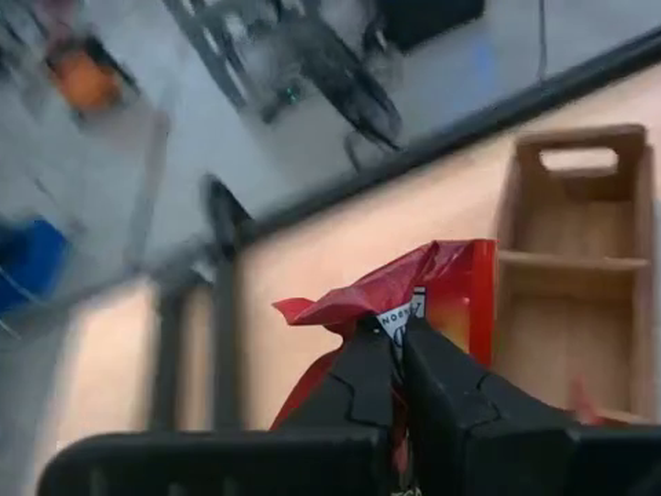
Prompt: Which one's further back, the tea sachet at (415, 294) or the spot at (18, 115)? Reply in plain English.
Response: Of the two, the tea sachet at (415, 294) and the spot at (18, 115), the farther is the spot at (18, 115).

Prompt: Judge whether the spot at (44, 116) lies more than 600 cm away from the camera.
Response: No

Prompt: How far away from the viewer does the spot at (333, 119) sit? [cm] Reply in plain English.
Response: The spot at (333, 119) lies at roughly 212 cm from the camera.

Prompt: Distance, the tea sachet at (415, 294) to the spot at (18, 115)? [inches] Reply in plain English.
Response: Going straight from the tea sachet at (415, 294) to the spot at (18, 115) covers 208 in.

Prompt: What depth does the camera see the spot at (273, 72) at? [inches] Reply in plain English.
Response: In this image, the depth of the spot at (273, 72) is roughly 103 in.

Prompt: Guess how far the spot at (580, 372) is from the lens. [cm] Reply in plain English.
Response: The depth of the spot at (580, 372) is 23 cm.

